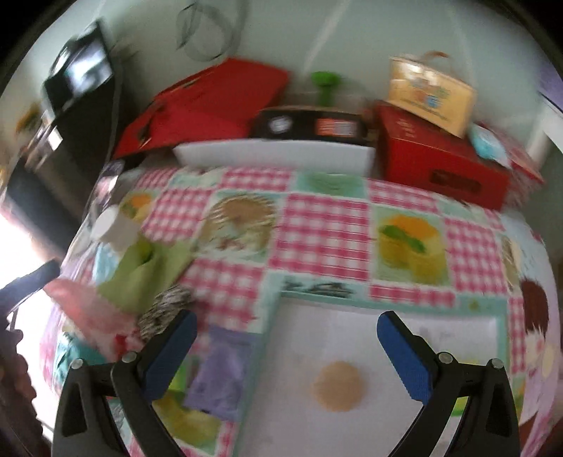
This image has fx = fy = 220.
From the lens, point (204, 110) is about 330 mm away.
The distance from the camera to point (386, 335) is 92 mm.
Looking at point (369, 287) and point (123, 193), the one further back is point (123, 193).
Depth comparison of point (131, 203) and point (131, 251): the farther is point (131, 203).
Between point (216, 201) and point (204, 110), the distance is 194 mm.
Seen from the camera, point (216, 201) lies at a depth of 328 mm.
